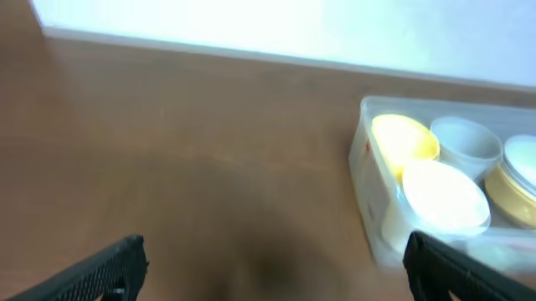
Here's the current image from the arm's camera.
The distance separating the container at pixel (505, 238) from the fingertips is 0.229 m.
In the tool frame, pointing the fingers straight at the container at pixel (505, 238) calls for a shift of 0.190 m to the right and 0.086 m down.
